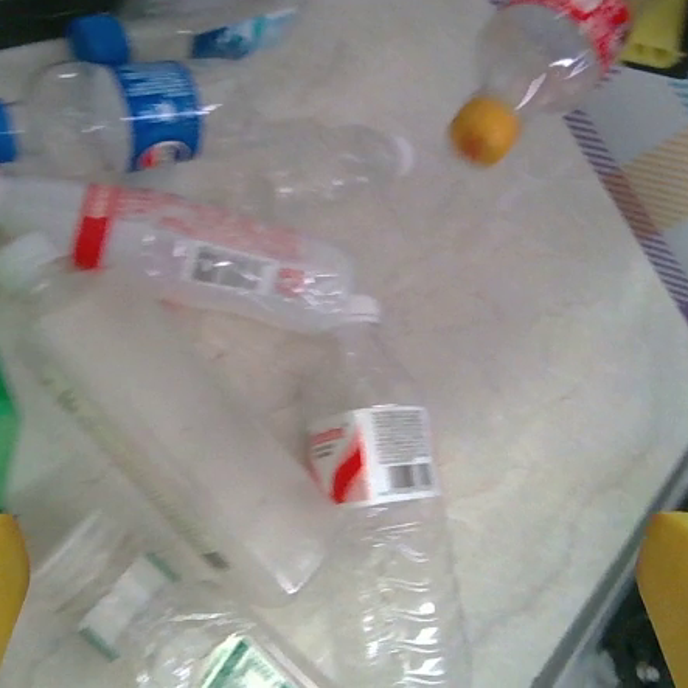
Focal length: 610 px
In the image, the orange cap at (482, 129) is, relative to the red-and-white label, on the right.
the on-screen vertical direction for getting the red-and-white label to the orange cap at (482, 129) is up
